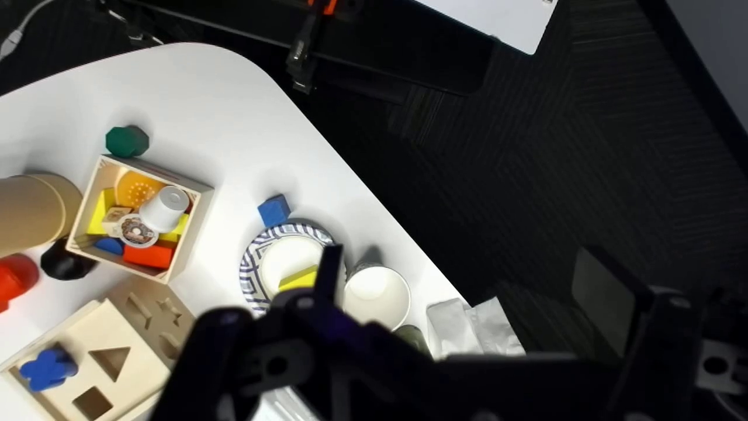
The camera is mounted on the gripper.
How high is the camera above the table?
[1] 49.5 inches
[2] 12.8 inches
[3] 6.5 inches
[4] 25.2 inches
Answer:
[4] 25.2 inches
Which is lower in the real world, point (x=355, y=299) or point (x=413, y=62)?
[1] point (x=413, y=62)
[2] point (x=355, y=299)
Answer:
[2] point (x=355, y=299)
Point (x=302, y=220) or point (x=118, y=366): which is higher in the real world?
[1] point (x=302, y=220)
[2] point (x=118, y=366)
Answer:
[2] point (x=118, y=366)
